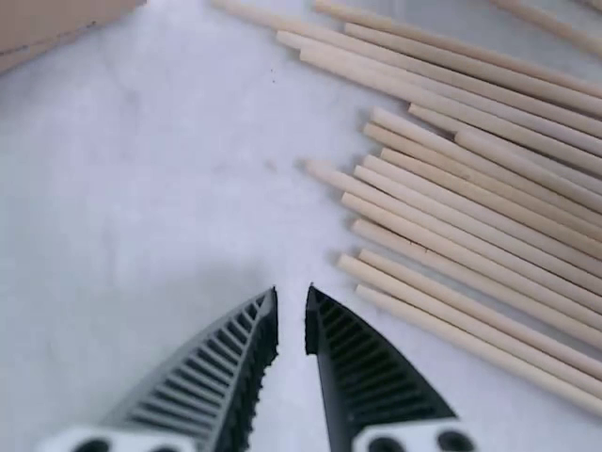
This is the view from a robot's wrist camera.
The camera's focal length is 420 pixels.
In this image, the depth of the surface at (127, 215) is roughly 6.5 inches.
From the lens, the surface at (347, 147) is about 6.8 inches away.
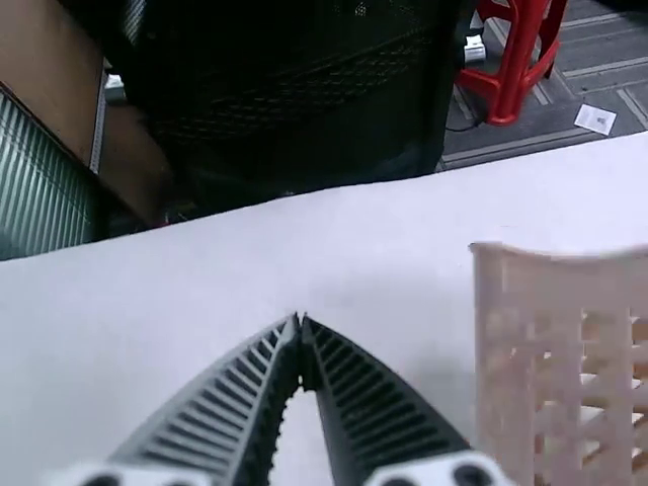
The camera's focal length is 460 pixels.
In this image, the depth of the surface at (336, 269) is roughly 12.6 inches.
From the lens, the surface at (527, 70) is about 50.8 inches away.
